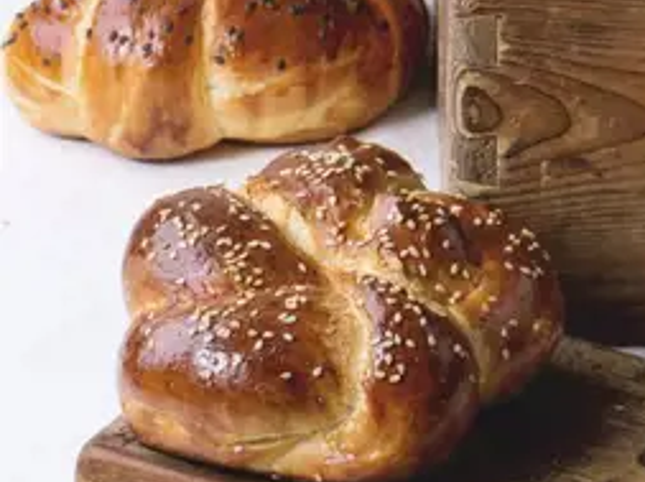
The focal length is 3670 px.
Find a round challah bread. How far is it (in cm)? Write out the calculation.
Position in the image: (330, 317)
Edges: (126, 337), (559, 297)
Apparent span = √((559 - 126)² + (337 - 297)²) = 435 px
Real span ≈ 15.3 cm
Depth = focal length × real span / apparent span = 3670 × 15.3 / 435 = 129.1 cm
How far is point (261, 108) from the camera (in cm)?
152.1
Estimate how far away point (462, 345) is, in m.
1.28
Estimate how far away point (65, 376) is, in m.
1.39
